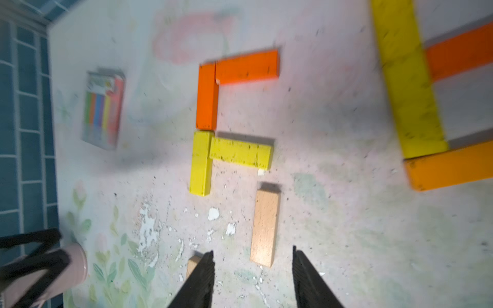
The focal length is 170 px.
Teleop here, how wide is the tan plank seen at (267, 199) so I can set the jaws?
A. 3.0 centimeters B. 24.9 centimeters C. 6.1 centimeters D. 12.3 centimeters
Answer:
A
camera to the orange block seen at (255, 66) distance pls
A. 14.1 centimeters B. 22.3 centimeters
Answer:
B
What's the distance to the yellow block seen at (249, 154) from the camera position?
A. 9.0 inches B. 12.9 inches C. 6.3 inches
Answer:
A
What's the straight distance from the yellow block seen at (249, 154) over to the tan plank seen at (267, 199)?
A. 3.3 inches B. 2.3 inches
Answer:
B
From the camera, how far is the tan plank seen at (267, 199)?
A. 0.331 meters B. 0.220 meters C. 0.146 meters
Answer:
B
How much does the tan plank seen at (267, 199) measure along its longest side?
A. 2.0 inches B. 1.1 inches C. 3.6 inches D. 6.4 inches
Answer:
C
